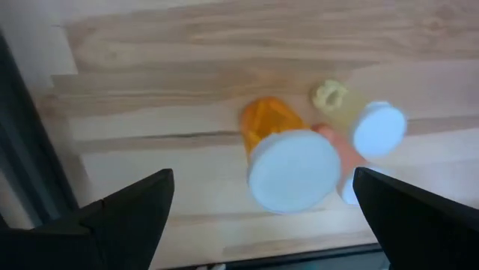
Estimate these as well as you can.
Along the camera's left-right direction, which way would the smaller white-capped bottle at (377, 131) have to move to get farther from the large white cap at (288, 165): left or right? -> right
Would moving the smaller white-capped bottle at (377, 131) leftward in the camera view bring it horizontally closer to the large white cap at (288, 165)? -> yes
